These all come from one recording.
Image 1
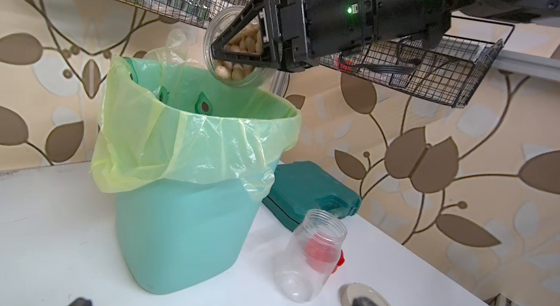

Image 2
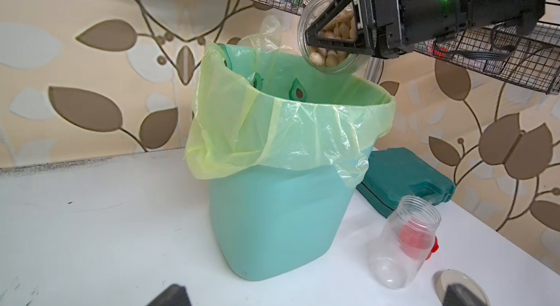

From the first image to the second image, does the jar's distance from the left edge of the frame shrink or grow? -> Grow
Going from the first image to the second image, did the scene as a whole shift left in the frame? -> No
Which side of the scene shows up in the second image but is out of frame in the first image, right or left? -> Left
